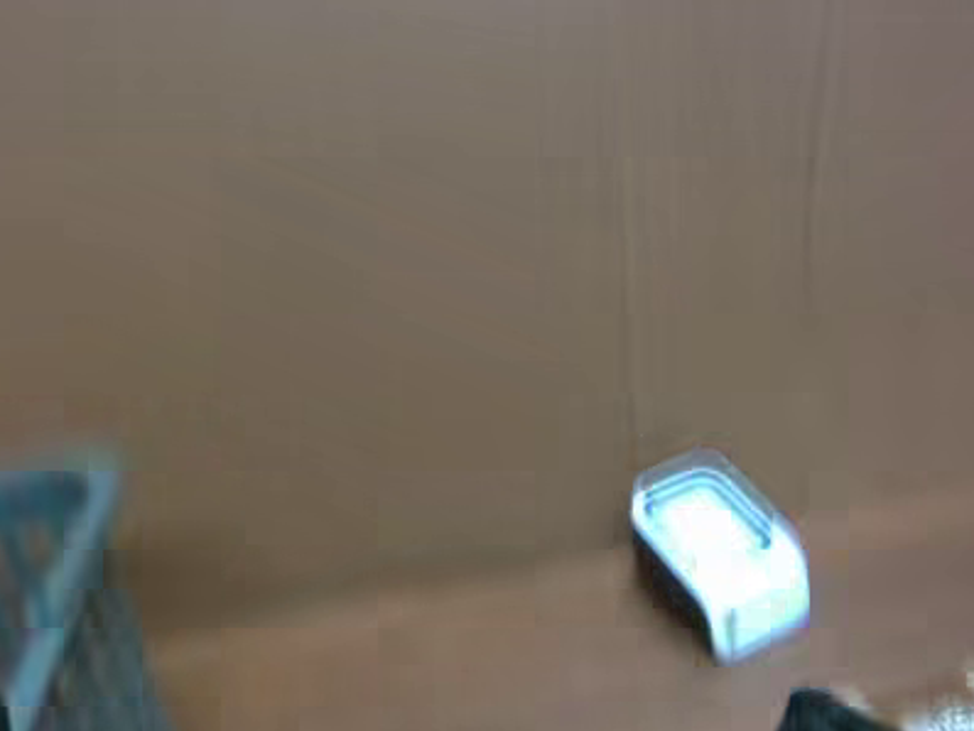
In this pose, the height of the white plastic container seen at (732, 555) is 9.2 cm.
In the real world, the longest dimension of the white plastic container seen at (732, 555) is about 17.4 cm.
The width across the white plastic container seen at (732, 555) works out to 10.6 cm.
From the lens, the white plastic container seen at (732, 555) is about 60.3 cm away.
